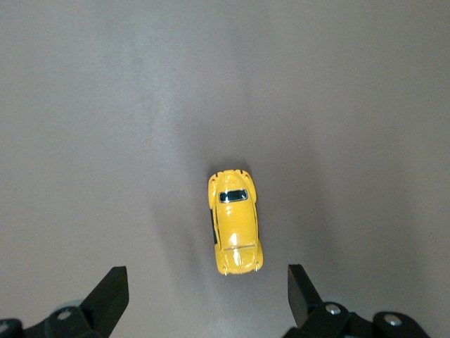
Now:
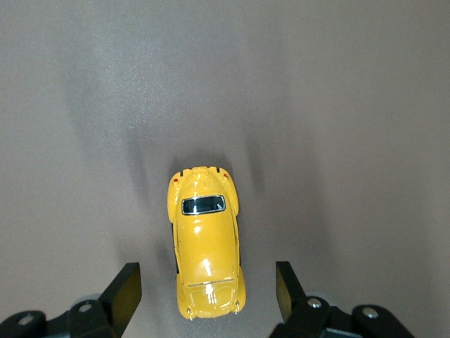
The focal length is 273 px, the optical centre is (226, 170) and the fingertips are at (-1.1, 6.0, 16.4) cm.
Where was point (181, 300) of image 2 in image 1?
[219, 260]
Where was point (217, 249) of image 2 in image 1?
[242, 226]
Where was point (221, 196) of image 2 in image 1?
[244, 190]
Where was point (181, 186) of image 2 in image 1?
[217, 184]
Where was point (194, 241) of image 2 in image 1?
[227, 220]
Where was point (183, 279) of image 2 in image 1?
[220, 246]
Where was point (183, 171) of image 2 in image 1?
[218, 173]
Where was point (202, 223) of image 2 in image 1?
[232, 208]
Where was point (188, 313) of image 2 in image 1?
[223, 269]
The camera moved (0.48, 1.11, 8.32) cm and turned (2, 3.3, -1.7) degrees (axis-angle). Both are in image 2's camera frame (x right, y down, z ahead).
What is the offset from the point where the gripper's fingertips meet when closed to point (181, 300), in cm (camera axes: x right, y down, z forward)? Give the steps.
Match in image 1: (219, 260)
Lens distortion: small
With the camera's turn undone = (219, 260) rotated by (-2, -3.3, 1.7) degrees = (200, 271)
Disparity in y = 271 - 300 = -29 px
Pixels from centre = 271 - 170 = 101 px
Depth = (focal length × move down - pixels from centre × move ahead) / disparity = (273 × 1.11 - 101 × 8.32) / (-29) = (303.03 - 840.32) / (-29) = -537.29 / (-29) = 18.5 cm
Right of the camera = (x - centre x) × depth / focal length = (181 - 226) × 18.5 / 273 = -3.0 cm
Down from the camera = (y - centre y) × depth / focal length = (300 - 170) × 18.5 / 273 = 8.8 cm
From the fingertips = (right, down, depth) - fingertips = (-3.0, 8.8, 18.5) - (-1.1, 6.0, 16.4) = (-1.9, 2.8, 2.1) cm
Between the fingers? no
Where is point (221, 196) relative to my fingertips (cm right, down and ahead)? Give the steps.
Match in image 1: (244, 190)
Lens distortion: small
With the camera's turn undone = (244, 190) rotated by (-2, -3.3, 1.7) degrees = (228, 200)
Disparity in x = 228 - 221 = 7 px, too small to triangulate
Estimated depth ≈ 17.7 cm
Right of the camera = (x - centre x) × depth / focal length = (221 - 226) × 17.7 / 273 = -0.3 cm
Down from the camera = (y - centre y) × depth / focal length = (196 - 170) × 17.7 / 273 = 1.7 cm
From the fingertips = (right, down, depth) - fingertips = (-0.3, 1.7, 17.7) - (-1.1, 6.0, 16.4) = (0.8, -4.3, 1.3) cm
Between the fingers? no
